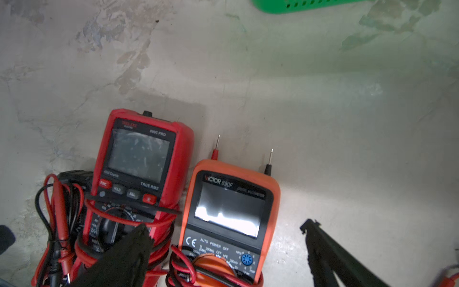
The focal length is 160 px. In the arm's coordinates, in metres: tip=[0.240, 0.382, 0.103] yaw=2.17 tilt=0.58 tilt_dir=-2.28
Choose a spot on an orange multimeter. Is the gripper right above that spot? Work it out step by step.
Orange multimeter: pixel (231, 206)
Going straight down, the gripper lands at: (236, 210)
Offset right in the image: about -0.004 m
Offset up in the image: about 0.003 m
Image right, in the arm's axes = (cos(yaw), sin(yaw)) = (cos(2.17), sin(2.17)) = (-0.564, 0.826)
Image up, in the arm's axes = (-sin(yaw), cos(yaw)) = (-0.826, -0.564)
Move = offset right * image right + offset up * image up = -0.004 * (-0.564, 0.826) + 0.003 * (-0.826, -0.564) = (0.000, -0.005) m
Goal = tip + move = (0.240, 0.382) + (0.000, -0.005) = (0.240, 0.377) m
Length of the move = sqrt(0.000^2 + (-0.005)^2) = 0.005 m
Lined up (within 0.02 m)? 0.005 < 0.02, so yes
